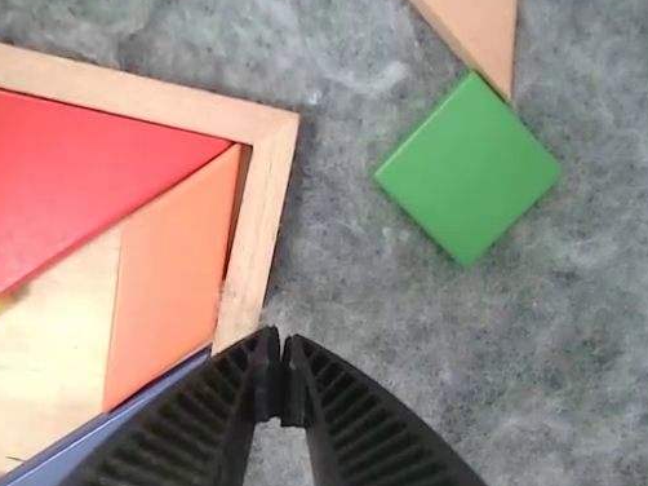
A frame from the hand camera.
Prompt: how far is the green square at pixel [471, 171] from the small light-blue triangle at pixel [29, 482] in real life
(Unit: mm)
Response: Roughly 141 mm in a straight line.

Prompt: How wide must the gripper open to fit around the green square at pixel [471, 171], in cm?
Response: Probably around 4 cm.

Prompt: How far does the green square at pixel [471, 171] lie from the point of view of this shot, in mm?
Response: 149 mm.

